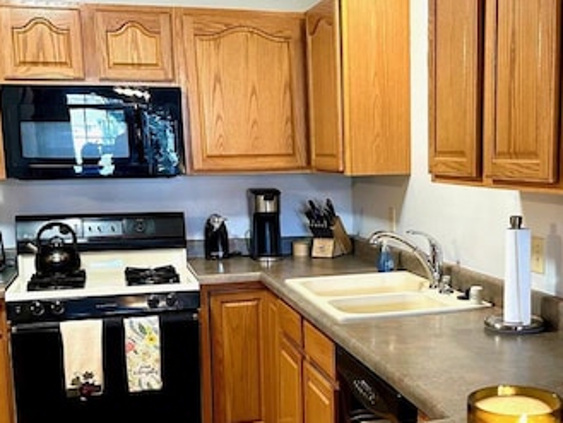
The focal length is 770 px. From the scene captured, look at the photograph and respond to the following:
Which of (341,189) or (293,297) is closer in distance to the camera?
(293,297)

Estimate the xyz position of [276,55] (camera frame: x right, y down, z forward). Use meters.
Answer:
(-0.02, -0.73, 3.71)

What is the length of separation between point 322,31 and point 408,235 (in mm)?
969

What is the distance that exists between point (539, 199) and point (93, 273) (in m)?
2.20

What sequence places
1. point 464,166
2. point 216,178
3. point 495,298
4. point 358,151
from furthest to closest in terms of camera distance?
point 216,178 → point 358,151 → point 495,298 → point 464,166

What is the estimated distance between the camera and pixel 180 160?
3.61 meters

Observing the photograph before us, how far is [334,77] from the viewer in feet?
10.8

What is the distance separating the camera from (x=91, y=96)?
11.4ft

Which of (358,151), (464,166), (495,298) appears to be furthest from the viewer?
(358,151)

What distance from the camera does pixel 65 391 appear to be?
125 inches

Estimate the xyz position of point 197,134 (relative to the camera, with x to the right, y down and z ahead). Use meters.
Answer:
(-0.38, -0.35, 3.64)

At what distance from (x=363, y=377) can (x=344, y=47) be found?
5.28 feet

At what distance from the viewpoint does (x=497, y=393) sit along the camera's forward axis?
76cm

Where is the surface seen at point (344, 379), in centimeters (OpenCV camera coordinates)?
(18, 49, 220)

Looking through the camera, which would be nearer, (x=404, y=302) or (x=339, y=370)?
(x=339, y=370)

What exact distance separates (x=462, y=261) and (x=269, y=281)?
2.74ft

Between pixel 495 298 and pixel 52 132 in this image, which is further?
pixel 52 132

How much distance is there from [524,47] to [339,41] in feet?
5.07

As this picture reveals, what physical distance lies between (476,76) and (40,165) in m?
2.15

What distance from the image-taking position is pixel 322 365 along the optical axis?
248 cm

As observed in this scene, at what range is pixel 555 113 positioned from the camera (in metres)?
1.62

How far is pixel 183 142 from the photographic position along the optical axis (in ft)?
11.9

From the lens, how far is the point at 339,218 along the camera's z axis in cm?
406
